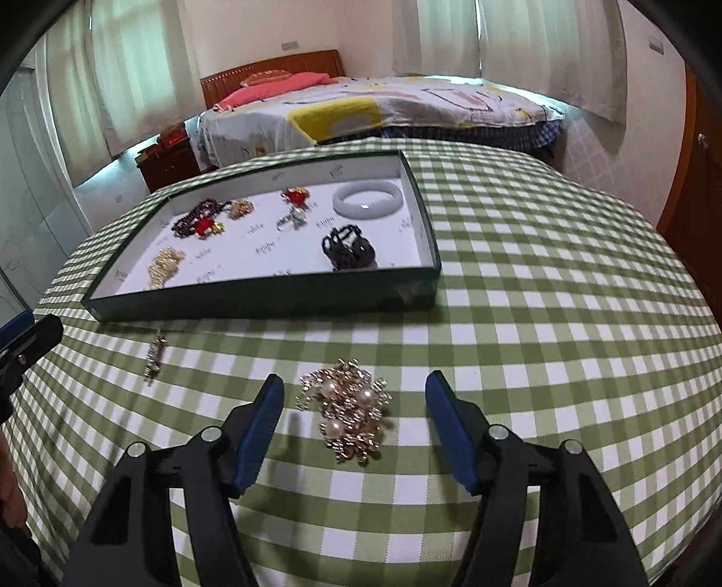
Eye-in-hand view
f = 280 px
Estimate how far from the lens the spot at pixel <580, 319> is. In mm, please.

Roughly 143 millimeters.

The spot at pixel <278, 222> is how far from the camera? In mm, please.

Roughly 254 millimeters.

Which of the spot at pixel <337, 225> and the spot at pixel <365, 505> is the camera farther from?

The spot at pixel <337, 225>.

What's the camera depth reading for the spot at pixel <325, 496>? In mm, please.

Roughly 103 millimeters.

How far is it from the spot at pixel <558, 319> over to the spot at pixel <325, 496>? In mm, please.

Roughly 173 millimeters.

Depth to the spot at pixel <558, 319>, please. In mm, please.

Roughly 147 millimeters.

